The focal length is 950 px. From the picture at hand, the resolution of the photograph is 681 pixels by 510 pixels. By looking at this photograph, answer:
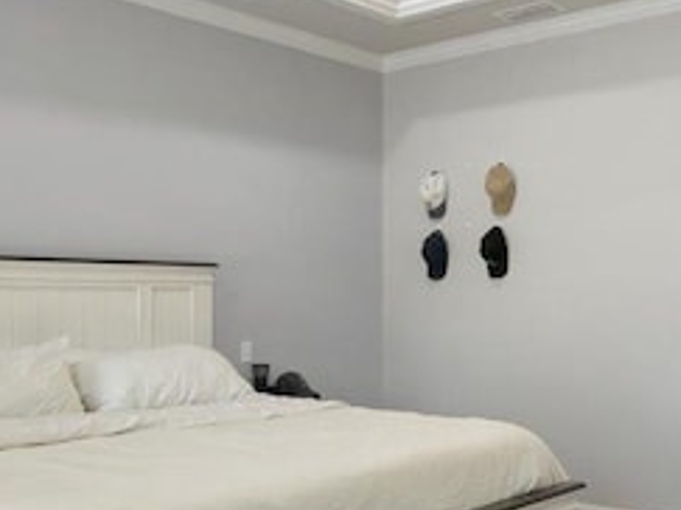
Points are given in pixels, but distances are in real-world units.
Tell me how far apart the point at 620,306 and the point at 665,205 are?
1.91 feet

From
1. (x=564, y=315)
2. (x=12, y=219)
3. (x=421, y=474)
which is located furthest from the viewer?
(x=564, y=315)

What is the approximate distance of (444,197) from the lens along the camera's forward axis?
5.73m

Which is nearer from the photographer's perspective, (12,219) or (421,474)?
(421,474)

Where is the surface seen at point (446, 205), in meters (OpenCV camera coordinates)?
(0.66, -0.29, 5.75)

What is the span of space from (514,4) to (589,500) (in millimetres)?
2697

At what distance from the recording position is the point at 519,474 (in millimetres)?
3228

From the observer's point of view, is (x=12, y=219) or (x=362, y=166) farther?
(x=362, y=166)

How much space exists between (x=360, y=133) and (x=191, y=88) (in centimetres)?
129

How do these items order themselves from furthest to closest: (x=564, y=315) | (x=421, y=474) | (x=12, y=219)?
(x=564, y=315) → (x=12, y=219) → (x=421, y=474)

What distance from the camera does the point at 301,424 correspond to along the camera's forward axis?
3.54 metres

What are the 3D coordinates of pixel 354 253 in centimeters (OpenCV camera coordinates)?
(10, 0, 589)

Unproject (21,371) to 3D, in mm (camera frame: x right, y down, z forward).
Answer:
(-1215, 452, 3758)

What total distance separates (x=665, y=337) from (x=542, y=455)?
1.73 m

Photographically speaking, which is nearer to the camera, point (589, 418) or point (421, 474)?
point (421, 474)

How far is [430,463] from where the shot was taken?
115 inches

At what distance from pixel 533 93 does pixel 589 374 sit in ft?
5.28

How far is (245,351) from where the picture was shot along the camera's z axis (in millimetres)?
5259

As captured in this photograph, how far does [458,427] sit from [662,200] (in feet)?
6.87

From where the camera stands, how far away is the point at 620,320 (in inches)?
195

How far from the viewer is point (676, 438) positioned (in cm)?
471

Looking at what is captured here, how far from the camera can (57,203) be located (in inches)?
177

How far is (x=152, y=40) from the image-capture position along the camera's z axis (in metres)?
4.88
